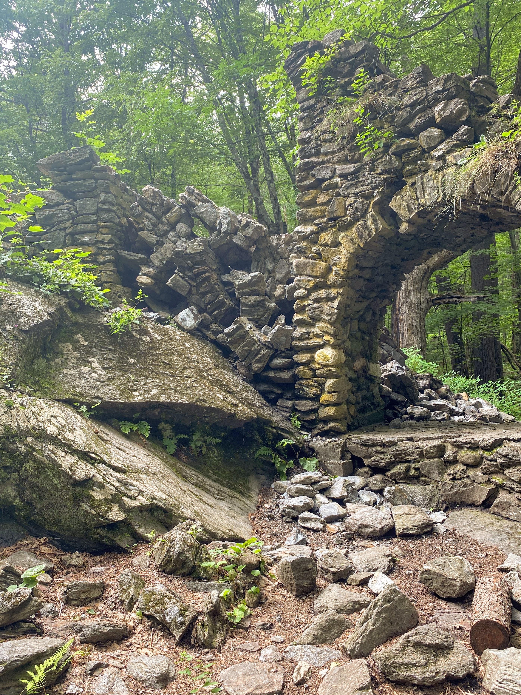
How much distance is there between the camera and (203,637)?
238cm

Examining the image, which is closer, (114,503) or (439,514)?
(114,503)

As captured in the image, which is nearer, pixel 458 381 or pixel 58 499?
pixel 58 499

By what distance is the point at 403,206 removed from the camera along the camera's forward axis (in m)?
5.50

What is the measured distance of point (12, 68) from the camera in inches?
526

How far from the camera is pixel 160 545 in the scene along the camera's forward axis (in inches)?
124

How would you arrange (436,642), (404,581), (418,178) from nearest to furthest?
1. (436,642)
2. (404,581)
3. (418,178)

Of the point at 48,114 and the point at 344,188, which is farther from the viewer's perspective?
the point at 48,114

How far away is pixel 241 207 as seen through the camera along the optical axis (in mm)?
14379

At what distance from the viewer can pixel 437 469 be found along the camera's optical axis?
4.72 m

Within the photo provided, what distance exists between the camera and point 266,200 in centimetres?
1665

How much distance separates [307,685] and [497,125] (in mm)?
5756

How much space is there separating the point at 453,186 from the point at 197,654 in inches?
206

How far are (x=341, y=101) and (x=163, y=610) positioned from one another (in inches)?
263

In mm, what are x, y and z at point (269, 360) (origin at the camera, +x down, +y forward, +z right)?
(214, 6632, 149)

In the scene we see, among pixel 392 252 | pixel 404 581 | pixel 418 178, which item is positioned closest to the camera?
pixel 404 581

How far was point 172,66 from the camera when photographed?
1338cm

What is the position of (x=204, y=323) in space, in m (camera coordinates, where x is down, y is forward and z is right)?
(-0.39, 6.97, -0.95)

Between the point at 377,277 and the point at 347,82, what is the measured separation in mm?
2931

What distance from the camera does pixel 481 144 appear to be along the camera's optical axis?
4659 mm

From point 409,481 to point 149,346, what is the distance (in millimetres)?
3669

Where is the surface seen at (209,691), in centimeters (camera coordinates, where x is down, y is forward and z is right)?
(169, 198, -25)

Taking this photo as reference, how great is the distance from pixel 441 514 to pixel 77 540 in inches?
139
